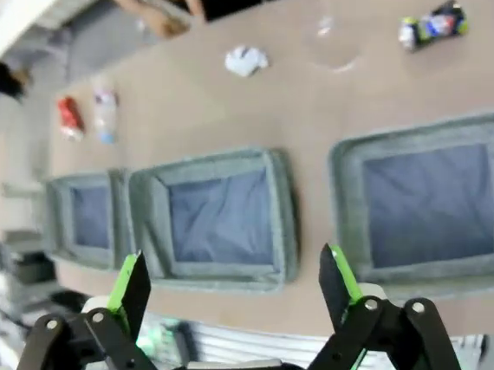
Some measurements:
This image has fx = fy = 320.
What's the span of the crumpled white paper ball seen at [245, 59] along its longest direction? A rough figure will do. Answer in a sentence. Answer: I'd put the crumpled white paper ball seen at [245, 59] at 8 centimetres.
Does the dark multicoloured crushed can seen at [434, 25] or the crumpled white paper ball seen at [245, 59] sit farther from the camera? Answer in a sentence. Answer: The more distant is the crumpled white paper ball.
